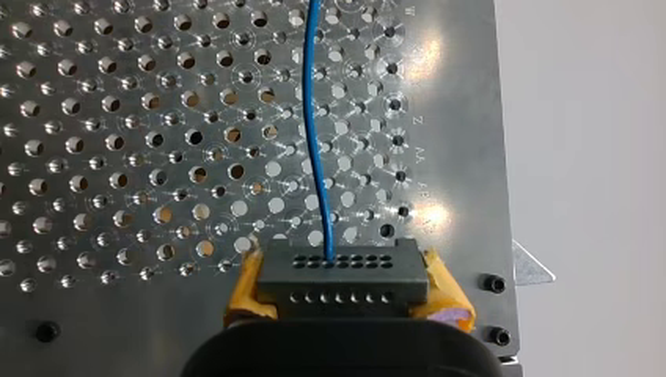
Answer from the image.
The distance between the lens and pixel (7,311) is 24.4 centimeters.
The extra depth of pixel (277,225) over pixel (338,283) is 15.1 centimeters.
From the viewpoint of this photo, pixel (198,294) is 25.4 centimeters away.
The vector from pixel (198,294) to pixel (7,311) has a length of 9.7 centimeters.
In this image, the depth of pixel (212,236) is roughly 25.4 centimeters.
